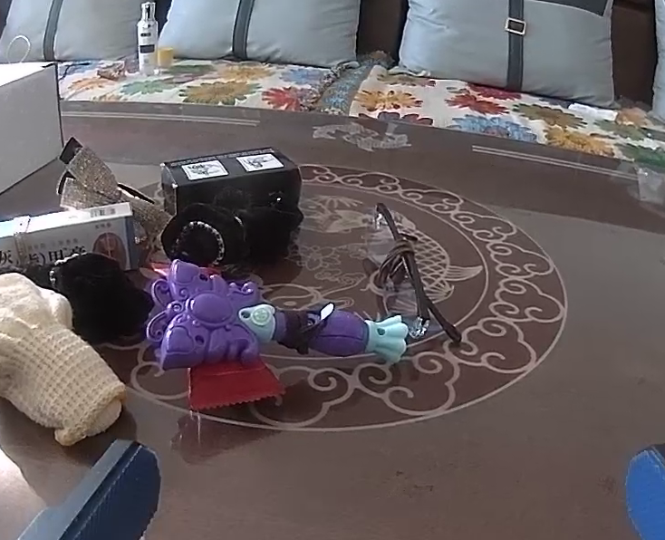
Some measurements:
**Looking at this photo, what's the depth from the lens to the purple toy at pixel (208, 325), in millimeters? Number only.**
249

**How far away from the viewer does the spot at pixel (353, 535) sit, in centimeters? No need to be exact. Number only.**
20

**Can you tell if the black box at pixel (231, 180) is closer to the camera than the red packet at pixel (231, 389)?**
No.

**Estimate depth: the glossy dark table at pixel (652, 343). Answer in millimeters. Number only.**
313

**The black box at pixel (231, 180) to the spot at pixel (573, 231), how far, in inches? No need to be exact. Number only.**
11

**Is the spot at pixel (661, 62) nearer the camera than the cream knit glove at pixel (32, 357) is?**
No.

